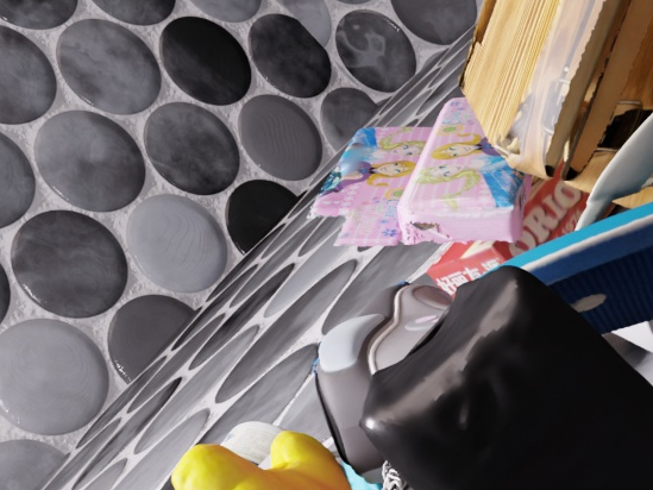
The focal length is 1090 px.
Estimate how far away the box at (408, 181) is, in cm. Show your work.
Endpoints: (323, 183), (530, 183)
True size ≈ 15.3 cm
Size in the image = 530 - 323 = 207 px
Depth = focal length × true size / size in the image = 1090 × 15.3 / 207 = 80.6 cm
